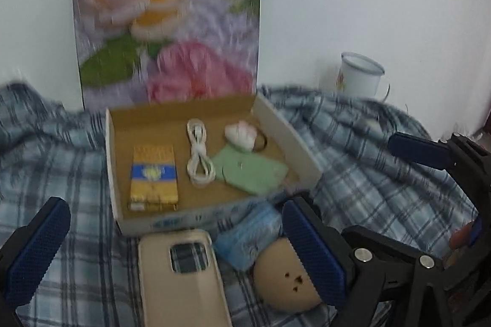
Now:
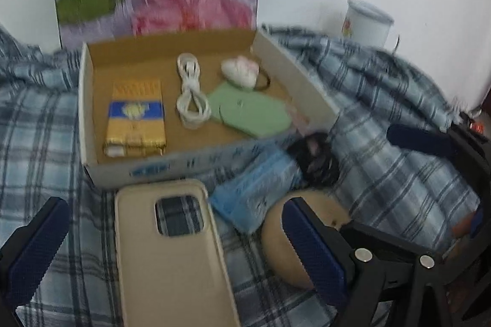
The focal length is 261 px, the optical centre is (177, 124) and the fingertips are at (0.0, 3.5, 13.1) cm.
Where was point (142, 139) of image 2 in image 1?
[159, 197]
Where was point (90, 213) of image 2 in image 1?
[119, 255]
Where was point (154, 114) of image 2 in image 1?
[169, 176]
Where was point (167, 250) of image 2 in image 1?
[179, 283]
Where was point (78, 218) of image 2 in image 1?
[109, 259]
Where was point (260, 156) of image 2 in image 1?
[253, 211]
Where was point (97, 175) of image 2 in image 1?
[124, 226]
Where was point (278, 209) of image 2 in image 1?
[268, 251]
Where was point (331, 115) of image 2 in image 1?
[316, 173]
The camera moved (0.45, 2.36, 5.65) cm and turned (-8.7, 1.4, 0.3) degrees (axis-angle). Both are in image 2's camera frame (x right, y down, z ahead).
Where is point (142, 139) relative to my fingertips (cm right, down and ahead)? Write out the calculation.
In image 1: (159, 197)
Lens distortion: too large to triangulate
Depth ~ 22.2 cm
Right of the camera = (x - centre x) * depth / focal length = (142 - 177) * 22.2 / 261 = -3.0 cm
Down from the camera = (y - centre y) * depth / focal length = (139 - 124) * 22.2 / 261 = 1.3 cm
From the fingertips = (right, down, depth) - fingertips = (-3.0, 1.3, 22.2) - (0.0, 3.5, 13.1) = (-3.0, -2.2, 9.1) cm
Between the fingers? no
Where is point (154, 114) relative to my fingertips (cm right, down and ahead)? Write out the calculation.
In image 1: (169, 176)
Lens distortion: small
With the camera's turn undone = (169, 176) rotated by (8.7, -1.4, -0.3) degrees = (163, 136)
Parallax in y = 136 - 114 = 22 px
Pixels from centre = 136 - 124 = 12 px
Depth = (focal length * move down - pixels from centre * move ahead) / parallax = (261 * 2.36 - 12 * 5.65) / 22 = (615.96 - 67.8) / 22 = 548.16 / 22 = 24.9 cm
Right of the camera = (x - centre x) * depth / focal length = (154 - 177) * 24.9 / 261 = -2.2 cm
Down from the camera = (y - centre y) * depth / focal length = (114 - 124) * 24.9 / 261 = -1.0 cm
From the fingertips = (right, down, depth) - fingertips = (-2.2, -1.0, 24.9) - (0.0, 3.5, 13.1) = (-2.2, -4.5, 11.8) cm
Between the fingers? no
